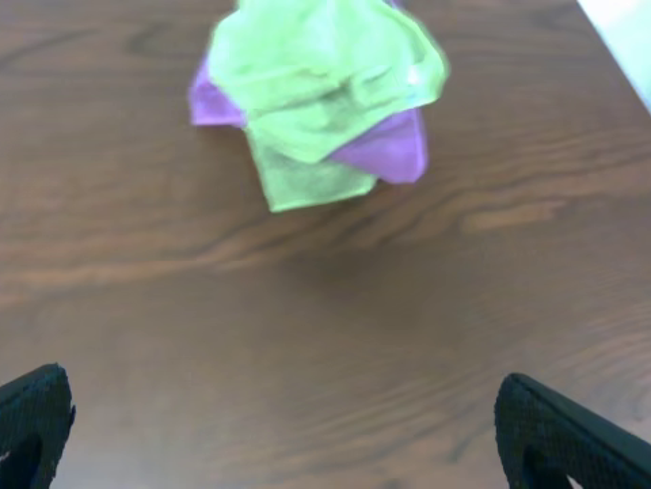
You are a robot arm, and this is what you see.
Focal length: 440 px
What would it take, sideways and vertically, for the arm to point at the green cloth near [324, 65]?
1. right: 35 mm, up: 54 mm
2. left: 35 mm, up: 54 mm
3. left: 35 mm, down: 54 mm
4. right: 35 mm, down: 54 mm
1.
What's the remaining forward stroke to the green cloth near [324, 65]?
1. 646 mm
2. 313 mm
3. 927 mm
4. 450 mm
2.
